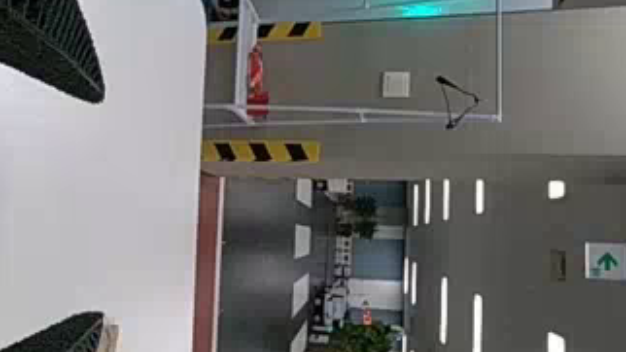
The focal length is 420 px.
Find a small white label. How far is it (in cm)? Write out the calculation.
Position in the image: (605, 259)
Endpoints: (607, 244), (607, 279)
Apparent size = 279 - 244 = 35 px
True size ~ 21.8 cm
Distance from the camera = focal length * true size / apparent size = 420 * 21.8 / 35 = 261.6 cm
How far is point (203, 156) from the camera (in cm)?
227.1
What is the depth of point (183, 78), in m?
0.496
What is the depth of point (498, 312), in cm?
509.7
